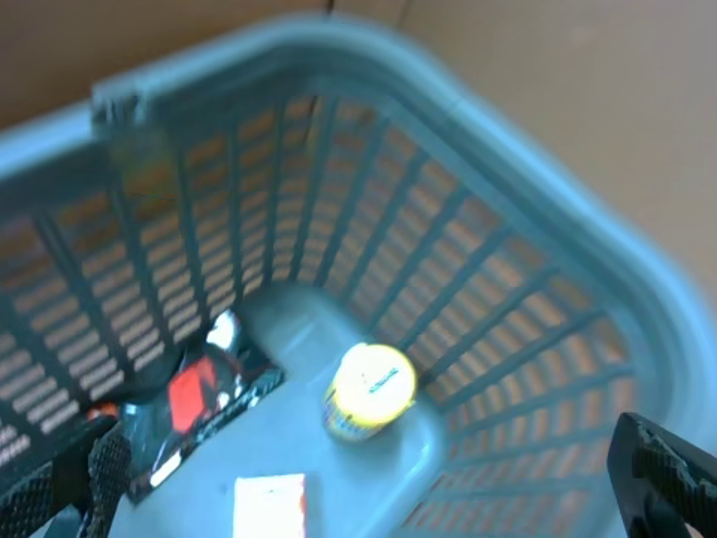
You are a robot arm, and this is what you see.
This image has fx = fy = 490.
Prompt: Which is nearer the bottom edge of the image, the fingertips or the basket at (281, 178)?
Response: the fingertips

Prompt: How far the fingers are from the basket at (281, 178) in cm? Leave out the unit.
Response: 27.6

